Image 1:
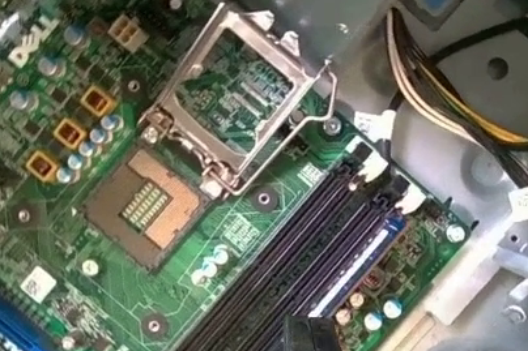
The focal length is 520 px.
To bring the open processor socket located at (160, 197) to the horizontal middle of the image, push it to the right.
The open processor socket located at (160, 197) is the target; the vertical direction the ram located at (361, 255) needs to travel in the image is up.
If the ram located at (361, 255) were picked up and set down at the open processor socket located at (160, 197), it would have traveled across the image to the left.
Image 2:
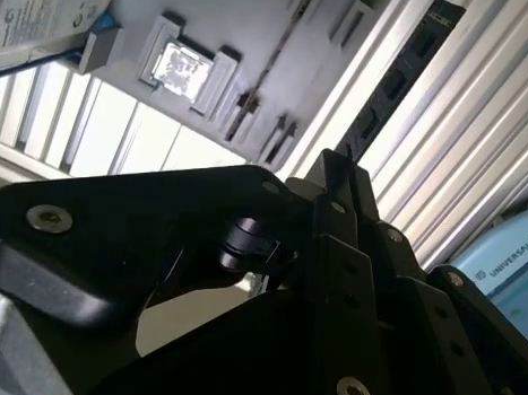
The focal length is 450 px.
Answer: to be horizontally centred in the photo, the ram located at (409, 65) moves left.
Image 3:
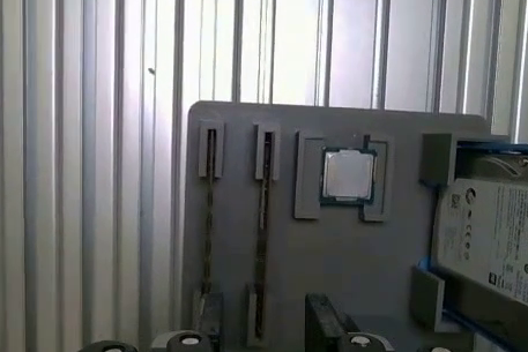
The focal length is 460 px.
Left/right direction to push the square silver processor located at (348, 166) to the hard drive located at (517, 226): right.
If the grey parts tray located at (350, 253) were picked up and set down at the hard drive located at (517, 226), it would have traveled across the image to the right.
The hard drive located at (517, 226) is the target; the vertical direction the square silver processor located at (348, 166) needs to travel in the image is down.
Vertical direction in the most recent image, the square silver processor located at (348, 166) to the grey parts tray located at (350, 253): down.
